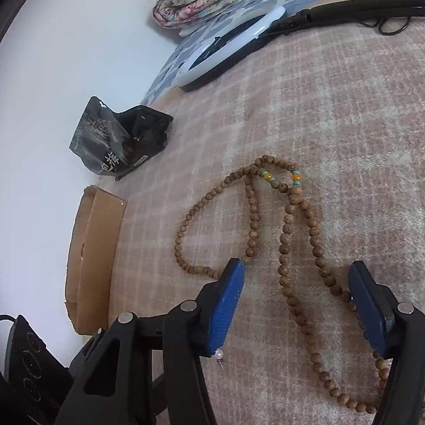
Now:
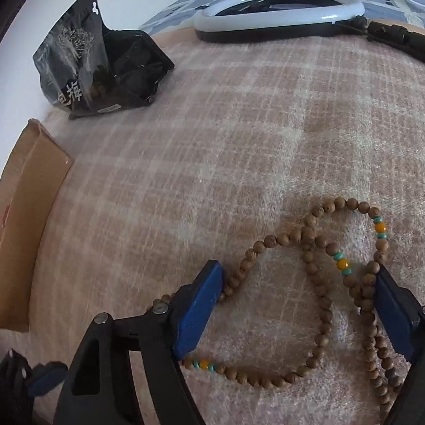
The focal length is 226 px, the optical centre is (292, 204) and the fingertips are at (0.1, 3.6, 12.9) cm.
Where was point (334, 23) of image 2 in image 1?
[258, 38]
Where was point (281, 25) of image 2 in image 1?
[225, 58]
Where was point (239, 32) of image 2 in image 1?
[204, 75]
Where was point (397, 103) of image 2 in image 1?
[301, 69]
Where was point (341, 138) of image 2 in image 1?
[261, 112]
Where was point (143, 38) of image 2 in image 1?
[143, 109]
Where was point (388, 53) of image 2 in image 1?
[299, 36]
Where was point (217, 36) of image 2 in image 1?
[192, 85]
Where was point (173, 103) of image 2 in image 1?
[176, 140]
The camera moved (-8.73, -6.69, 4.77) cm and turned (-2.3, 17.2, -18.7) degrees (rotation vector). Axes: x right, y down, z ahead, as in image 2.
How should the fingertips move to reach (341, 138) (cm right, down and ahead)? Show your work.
Match in image 1: (261, 112)
Lens distortion: small
Corrected for the turn = (261, 112) rotated by (2.3, -17.2, 18.7) degrees = (224, 77)
Disparity in x = 224 - 341 = -117 px
Pixels from centre = 224 - 292 = -68 px
Depth = (focal length * move right - pixels from centre * move ahead) / disparity = (226 * (-8.73) - (-68) * 4.77) / (-117) = (-1972.98 - (-324.36)) / (-117) = -1648.62 / (-117) = 14.1 cm
Right of the camera ≈ 3.2 cm
Down from the camera ≈ -4.3 cm
Offset = (right, down, depth) - fingertips = (3.2, -4.3, 14.1) - (0.1, 3.6, 12.9) = (3.1, -7.9, 1.2) cm
Between the fingers? no
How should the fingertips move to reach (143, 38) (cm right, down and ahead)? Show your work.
Match in image 1: (143, 109)
Lens distortion: noticeable, but triangulation still works here
Corrected for the turn = (143, 109) rotated by (2.3, -17.2, 18.7) degrees = (72, 0)
Disparity in x = 72 - 143 = -71 px
Pixels from centre = 72 - 292 = -220 px
Depth = (focal length * move right - pixels from centre * move ahead) / disparity = (226 * (-8.73) - (-220) * 4.77) / (-71) = (-1972.98 - (-1049.4)) / (-71) = -923.58 / (-71) = 13.0 cm
Right of the camera ≈ -13.8 cm
Down from the camera ≈ -15.2 cm
Offset = (right, down, depth) - fingertips = (-13.8, -15.2, 13.0) - (0.1, 3.6, 12.9) = (-13.9, -18.8, 0.1) cm
Between the fingers? no
